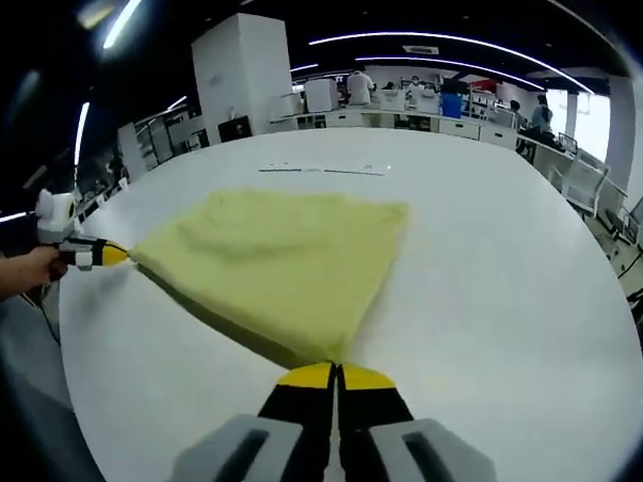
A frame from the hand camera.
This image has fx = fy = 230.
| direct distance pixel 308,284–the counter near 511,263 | 20.7 cm |
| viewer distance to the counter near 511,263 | 17.2 cm |
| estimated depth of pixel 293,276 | 17.6 cm |
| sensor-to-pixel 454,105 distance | 161.6 cm |
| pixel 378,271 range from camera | 17.8 cm |
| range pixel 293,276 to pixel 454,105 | 238.6 cm |
